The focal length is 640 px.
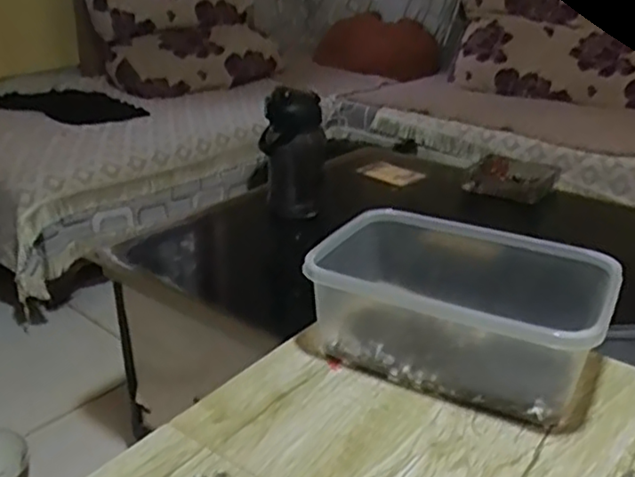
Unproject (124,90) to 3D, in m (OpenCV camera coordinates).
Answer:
(-0.588, -0.450, 1.960)

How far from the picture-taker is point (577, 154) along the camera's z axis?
1578mm

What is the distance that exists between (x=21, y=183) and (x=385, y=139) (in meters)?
1.017

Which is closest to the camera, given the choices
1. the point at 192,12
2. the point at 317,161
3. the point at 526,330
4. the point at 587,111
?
the point at 526,330

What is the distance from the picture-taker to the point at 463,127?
177.2cm

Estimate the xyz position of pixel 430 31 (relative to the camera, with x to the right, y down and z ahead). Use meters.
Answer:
(0.421, -0.767, 2.393)

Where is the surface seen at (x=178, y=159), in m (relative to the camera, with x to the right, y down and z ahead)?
(-0.352, -0.199, 1.629)

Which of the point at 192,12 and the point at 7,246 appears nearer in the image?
the point at 7,246

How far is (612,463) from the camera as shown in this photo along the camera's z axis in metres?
0.457

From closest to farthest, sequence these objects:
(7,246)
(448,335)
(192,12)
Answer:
(448,335) < (7,246) < (192,12)

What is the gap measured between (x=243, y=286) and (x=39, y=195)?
0.480m

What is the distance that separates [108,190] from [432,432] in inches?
45.29

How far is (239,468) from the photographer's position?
1.478 ft

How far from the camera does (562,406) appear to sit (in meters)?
0.499

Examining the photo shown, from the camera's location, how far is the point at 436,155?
182.1 cm

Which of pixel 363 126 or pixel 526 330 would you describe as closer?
pixel 526 330

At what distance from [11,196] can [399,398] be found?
104.4 centimetres

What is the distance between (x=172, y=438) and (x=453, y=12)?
2.226 metres

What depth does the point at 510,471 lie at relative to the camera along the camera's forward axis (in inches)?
17.74

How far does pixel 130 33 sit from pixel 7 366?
1112mm

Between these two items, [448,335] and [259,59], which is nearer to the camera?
[448,335]

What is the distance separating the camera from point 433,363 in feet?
1.821

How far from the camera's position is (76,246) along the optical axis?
1436mm
